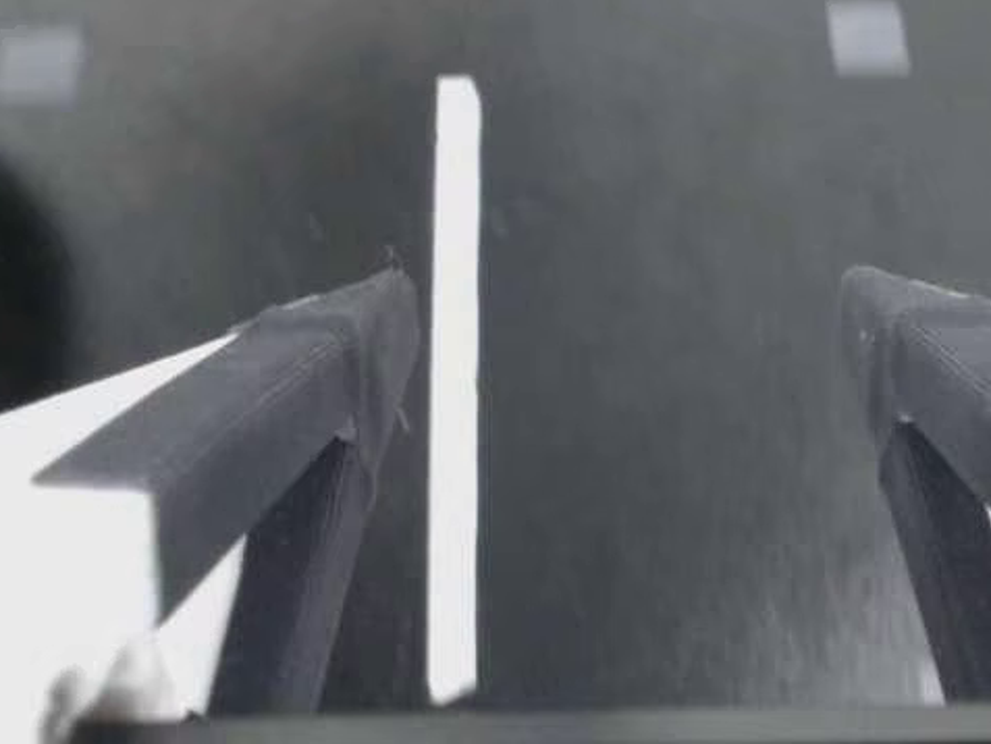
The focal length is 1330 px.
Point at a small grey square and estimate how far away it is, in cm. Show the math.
Pixel: (867, 28)
Edge pixels: (829, 37), (904, 37)
Apparent size = 904 - 829 = 75 px
Real size ≈ 1.9 cm
Distance = focal length × real size / apparent size = 1330 × 1.9 / 75 = 33.7 cm
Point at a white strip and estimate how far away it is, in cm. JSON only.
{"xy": [451, 551], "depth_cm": 28.5}
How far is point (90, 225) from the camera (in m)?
0.319
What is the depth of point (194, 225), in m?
0.319
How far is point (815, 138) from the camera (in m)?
0.327
